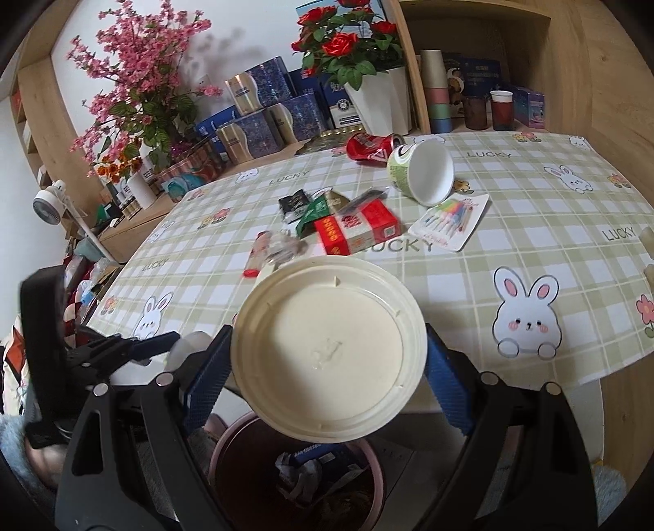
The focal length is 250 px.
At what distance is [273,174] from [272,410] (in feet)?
1.821

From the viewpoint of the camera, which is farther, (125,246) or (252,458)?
(125,246)

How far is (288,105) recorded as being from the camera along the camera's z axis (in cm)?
72.6

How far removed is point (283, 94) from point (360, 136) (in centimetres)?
46.1

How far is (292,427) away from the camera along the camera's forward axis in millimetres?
90

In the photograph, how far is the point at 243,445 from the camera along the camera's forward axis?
0.322m

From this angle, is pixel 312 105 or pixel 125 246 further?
pixel 125 246

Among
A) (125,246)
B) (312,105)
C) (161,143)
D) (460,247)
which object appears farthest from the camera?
(125,246)

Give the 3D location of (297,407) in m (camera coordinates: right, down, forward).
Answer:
(-0.014, 0.066, 0.099)

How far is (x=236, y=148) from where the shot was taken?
2.748 feet

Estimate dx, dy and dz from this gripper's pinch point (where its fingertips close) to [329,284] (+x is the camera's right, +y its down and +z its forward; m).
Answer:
(0.000, -0.025, 0.003)

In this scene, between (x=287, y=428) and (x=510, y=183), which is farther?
(x=510, y=183)

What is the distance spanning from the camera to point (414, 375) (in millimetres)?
93

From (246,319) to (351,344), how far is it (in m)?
0.052

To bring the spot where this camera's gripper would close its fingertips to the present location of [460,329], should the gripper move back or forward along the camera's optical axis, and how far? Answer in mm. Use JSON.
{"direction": "forward", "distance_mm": 53}

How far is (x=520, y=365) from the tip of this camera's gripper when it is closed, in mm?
155

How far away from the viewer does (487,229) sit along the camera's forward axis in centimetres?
24.8

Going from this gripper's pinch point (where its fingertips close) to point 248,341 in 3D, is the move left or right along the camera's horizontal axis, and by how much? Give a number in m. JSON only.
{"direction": "left", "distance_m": 0.039}

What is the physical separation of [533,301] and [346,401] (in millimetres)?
194

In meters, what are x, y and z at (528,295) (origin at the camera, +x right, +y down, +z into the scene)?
(0.185, 0.031, 0.175)

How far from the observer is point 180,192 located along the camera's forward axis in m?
0.810

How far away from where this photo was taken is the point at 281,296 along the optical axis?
130 millimetres

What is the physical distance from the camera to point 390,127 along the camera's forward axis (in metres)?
0.570

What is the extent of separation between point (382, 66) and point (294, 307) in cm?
58.9

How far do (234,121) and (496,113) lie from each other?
84.7cm

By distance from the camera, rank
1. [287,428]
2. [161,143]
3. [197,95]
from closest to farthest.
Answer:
[287,428]
[197,95]
[161,143]

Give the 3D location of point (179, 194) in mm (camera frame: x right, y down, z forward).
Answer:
(-566, -256, 817)
